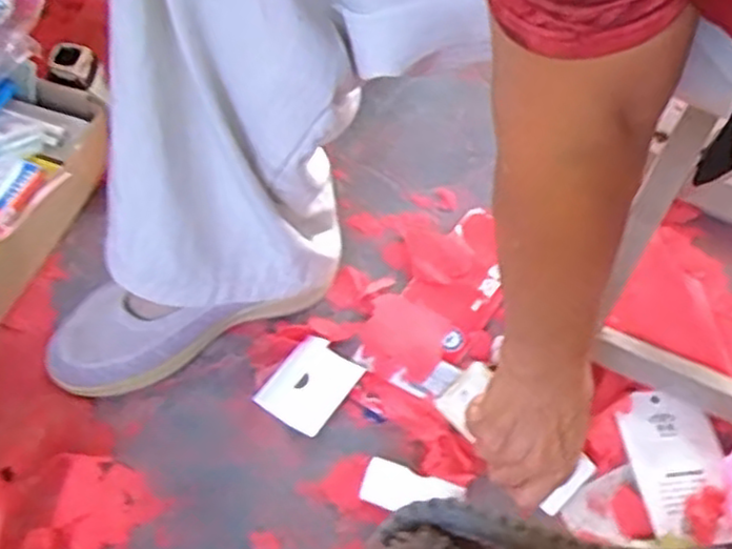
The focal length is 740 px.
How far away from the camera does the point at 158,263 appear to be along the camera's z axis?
1.656ft

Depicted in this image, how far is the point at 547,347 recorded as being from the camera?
43.3 centimetres

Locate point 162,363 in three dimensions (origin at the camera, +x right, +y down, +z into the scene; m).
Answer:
(-0.157, 0.069, 0.570)

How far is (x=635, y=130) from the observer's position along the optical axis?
0.979 ft

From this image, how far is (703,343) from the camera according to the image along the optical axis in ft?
2.053

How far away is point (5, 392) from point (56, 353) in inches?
2.49

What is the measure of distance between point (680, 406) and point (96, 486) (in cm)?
44.8

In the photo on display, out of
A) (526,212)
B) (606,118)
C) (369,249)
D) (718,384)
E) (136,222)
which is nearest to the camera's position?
(606,118)

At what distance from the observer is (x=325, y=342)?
595mm

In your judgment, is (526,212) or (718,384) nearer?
(526,212)

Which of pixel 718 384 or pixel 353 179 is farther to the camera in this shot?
pixel 353 179

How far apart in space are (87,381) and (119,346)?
0.036 meters

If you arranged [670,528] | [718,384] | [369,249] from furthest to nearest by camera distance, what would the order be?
[369,249] > [718,384] > [670,528]

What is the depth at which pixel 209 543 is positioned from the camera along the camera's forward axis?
1.695 feet

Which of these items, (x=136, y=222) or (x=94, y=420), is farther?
(x=94, y=420)

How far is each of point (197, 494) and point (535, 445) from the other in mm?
244

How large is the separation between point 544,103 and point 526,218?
0.065 m

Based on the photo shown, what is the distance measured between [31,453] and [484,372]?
13.34 inches

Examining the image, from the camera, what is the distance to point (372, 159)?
0.733 meters

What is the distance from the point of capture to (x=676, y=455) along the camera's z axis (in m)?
0.566

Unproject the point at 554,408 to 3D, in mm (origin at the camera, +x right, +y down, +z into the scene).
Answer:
(119, 85, 466)

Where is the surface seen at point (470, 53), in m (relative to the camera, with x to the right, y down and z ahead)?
(0.054, -0.114, 0.379)

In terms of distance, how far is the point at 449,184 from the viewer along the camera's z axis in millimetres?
722
